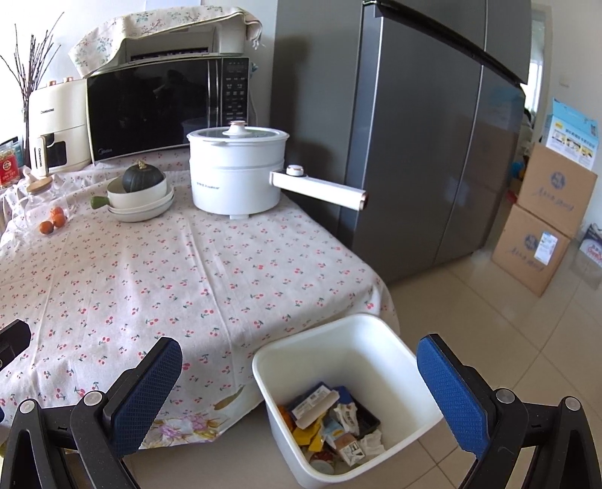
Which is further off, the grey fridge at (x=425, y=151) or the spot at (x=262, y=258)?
The grey fridge at (x=425, y=151) is further away.
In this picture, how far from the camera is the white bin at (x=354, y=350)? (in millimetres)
I'd estimate 464 mm.
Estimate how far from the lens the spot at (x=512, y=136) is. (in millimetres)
Its depth is about 886 mm.
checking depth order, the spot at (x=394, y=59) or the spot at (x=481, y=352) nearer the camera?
That would be the spot at (x=394, y=59).
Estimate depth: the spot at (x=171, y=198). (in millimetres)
Estimated at 574 mm.
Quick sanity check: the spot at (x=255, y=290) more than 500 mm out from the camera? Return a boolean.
false
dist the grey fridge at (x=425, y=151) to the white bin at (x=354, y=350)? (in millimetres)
543 mm or so.
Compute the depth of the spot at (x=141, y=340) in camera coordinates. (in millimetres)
About 281 mm.
